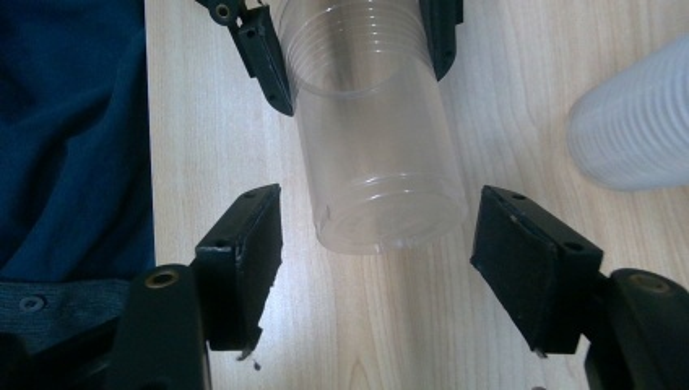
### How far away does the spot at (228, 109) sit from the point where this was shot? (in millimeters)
239 mm or so.

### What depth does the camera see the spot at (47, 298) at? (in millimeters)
Close to 246 mm.

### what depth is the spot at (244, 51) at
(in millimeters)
139 mm, roughly.

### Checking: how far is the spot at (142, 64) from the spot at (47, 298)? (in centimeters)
My estimate is 17.9 cm.

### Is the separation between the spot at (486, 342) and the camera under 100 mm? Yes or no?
no

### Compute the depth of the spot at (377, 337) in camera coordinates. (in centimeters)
Estimated at 22.0 cm.

